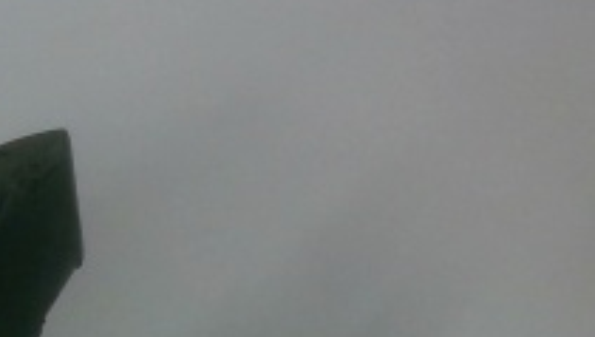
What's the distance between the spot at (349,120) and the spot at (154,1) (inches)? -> 4.6 inches
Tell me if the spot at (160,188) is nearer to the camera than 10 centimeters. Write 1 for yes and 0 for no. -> 0
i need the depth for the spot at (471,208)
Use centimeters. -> 21.9 centimeters
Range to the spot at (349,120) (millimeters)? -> 243 millimeters
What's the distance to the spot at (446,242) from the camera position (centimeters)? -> 21.0 centimeters
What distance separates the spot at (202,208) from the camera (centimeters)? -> 21.5 centimeters
